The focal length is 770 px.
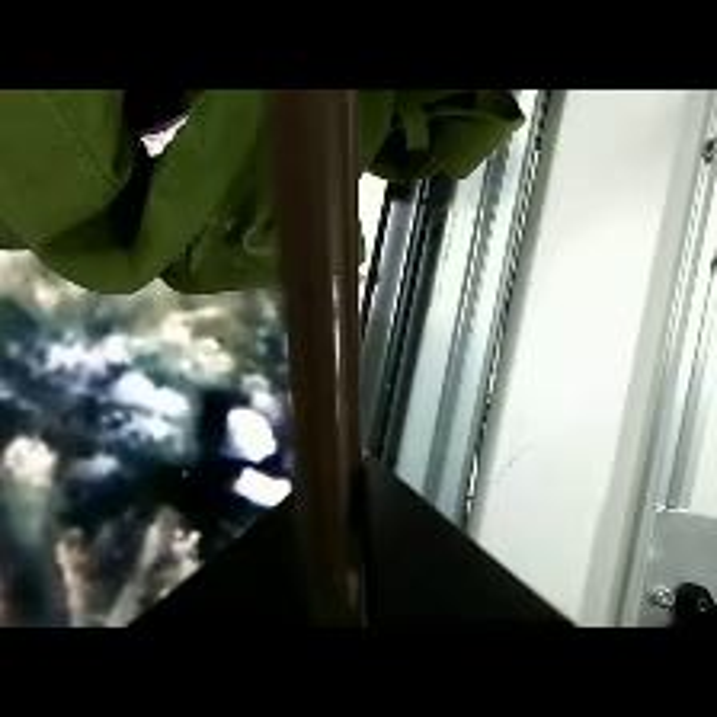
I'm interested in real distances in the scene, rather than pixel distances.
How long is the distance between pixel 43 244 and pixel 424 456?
18.8cm

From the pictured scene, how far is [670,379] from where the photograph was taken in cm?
37.4

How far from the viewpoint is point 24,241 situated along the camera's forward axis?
25.8 cm

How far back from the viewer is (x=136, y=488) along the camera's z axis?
32.8 cm

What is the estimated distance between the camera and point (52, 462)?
320 mm

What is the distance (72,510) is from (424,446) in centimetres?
15.7

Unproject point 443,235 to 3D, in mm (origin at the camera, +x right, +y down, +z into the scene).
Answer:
(50, -63, 354)

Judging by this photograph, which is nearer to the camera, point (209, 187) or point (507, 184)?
point (209, 187)

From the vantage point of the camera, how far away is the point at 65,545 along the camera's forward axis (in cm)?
32.2

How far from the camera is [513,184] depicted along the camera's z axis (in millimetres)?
358

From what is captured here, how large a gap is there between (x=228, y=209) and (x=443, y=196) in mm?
114

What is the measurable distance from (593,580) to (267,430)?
17.5 centimetres

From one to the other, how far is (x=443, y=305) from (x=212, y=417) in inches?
4.60

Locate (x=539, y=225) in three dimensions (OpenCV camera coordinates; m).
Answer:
(0.096, -0.068, 0.361)

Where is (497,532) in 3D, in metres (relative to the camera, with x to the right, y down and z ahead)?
(0.077, 0.076, 0.361)

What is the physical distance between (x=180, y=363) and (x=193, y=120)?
112 millimetres

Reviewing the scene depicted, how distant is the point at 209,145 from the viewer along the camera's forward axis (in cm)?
25.2

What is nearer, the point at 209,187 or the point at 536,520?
the point at 209,187

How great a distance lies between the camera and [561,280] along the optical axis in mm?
364

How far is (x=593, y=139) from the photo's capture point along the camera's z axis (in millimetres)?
363
